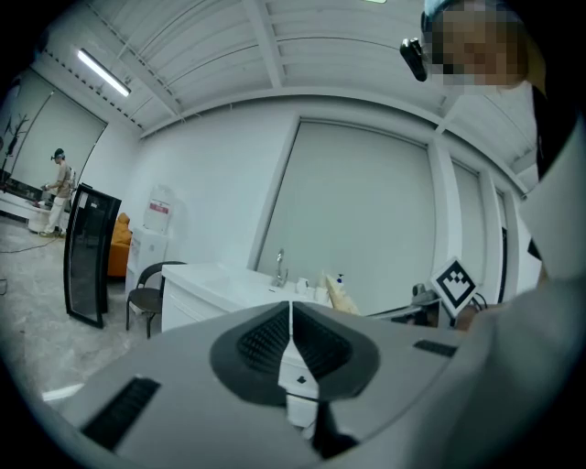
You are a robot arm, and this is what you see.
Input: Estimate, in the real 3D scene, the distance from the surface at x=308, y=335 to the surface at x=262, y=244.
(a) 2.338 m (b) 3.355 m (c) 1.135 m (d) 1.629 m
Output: c
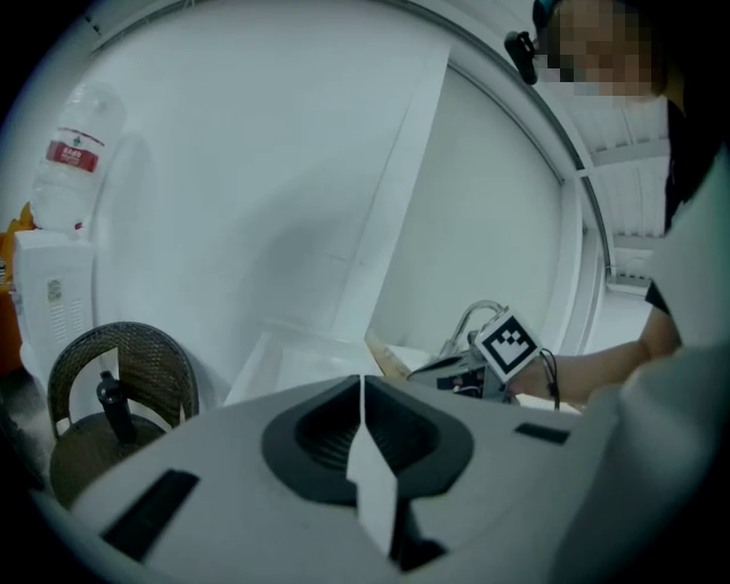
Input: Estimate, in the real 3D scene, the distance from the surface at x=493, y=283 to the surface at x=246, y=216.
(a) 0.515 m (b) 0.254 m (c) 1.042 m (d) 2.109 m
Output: c
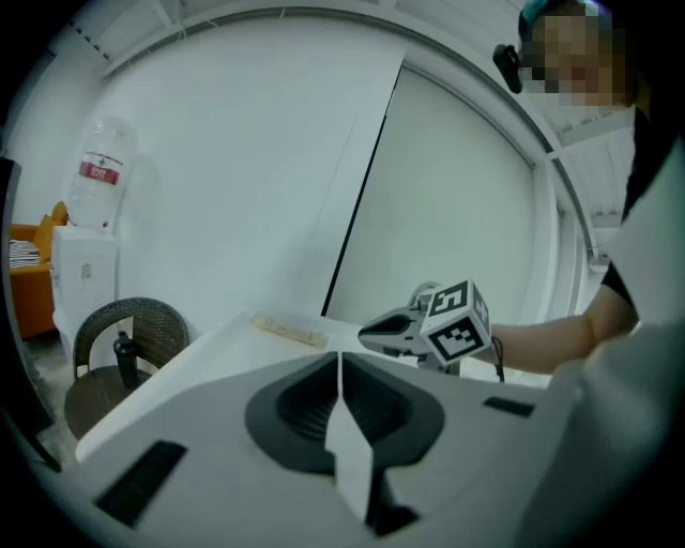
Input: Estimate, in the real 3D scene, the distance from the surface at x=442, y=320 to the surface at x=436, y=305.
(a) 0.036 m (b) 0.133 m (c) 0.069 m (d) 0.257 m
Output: a
